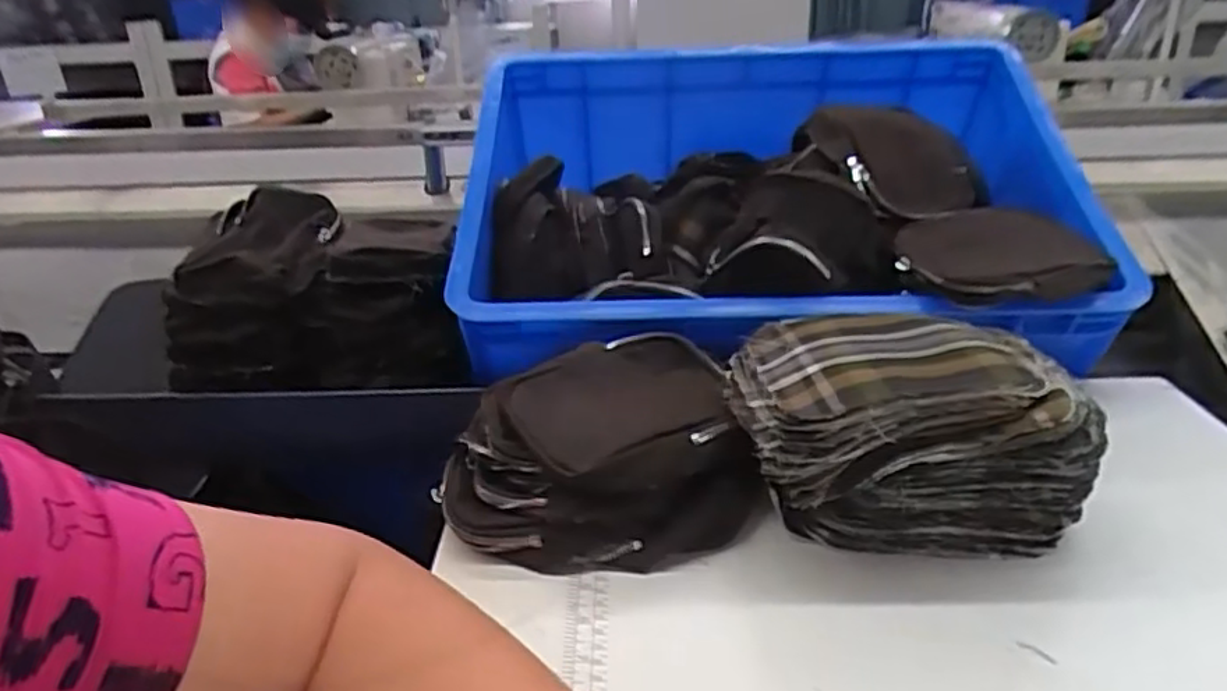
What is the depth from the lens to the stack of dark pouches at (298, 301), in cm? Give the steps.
Edges: (163, 324), (457, 324)
Real span parallel to the image plane ≈ 25.8 cm
Apparent span = 457 - 163 = 294 px
Focal length ≈ 810 px
Distance = focal length · real span / apparent span = 810 · 25.8 / 294 = 71.1 cm
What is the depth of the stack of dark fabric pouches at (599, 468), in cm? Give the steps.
Edges: (438, 487), (762, 487)
Real span parallel to the image plane ≈ 20.4 cm
Apparent span = 762 - 438 = 324 px
Distance = focal length · real span / apparent span = 810 · 20.4 / 324 = 51.0 cm
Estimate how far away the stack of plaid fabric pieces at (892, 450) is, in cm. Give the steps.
Edges: (734, 414), (1105, 414)
Real span parallel to the image plane ≈ 22.0 cm
Apparent span = 1105 - 734 = 371 px
Distance = focal length · real span / apparent span = 810 · 22.0 / 371 = 48.0 cm
